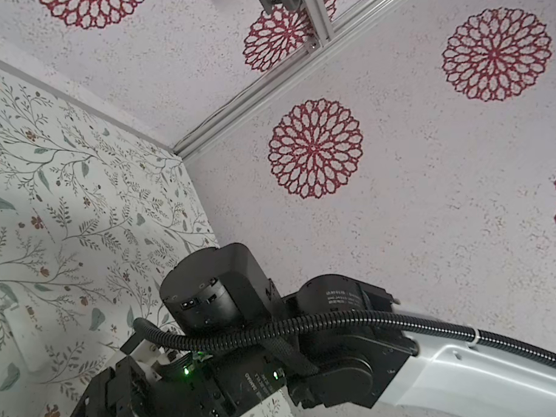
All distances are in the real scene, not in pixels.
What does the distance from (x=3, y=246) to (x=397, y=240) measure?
2.279ft

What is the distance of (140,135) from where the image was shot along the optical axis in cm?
82.9

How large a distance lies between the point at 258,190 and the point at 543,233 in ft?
1.76

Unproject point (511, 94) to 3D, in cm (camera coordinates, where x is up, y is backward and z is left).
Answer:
(19.2, -82.7, -41.7)

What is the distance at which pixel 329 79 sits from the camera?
0.93 metres

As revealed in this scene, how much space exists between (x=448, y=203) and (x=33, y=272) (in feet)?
2.38

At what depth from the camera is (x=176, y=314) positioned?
0.27 meters

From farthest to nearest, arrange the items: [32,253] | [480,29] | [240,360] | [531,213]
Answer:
1. [480,29]
2. [531,213]
3. [32,253]
4. [240,360]

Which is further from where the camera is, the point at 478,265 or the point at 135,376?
the point at 478,265

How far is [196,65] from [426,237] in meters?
0.55

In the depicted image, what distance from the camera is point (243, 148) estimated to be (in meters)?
0.97

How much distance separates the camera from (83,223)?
0.51 meters

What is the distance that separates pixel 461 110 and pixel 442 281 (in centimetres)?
30.9

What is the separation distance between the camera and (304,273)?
2.934 ft

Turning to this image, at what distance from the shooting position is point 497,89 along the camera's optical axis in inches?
32.88

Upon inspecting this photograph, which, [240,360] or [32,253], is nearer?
[240,360]

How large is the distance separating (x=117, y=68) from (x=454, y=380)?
666 mm

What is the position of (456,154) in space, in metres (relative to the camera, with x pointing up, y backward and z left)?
(0.095, -0.841, -0.330)

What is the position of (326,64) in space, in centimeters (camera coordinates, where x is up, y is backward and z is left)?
(29.4, -93.6, -9.5)

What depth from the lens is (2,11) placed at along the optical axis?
0.51m

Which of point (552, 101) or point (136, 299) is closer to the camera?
point (136, 299)

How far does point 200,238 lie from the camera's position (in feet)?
2.69

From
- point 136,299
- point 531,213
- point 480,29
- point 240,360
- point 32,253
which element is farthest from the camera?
point 480,29
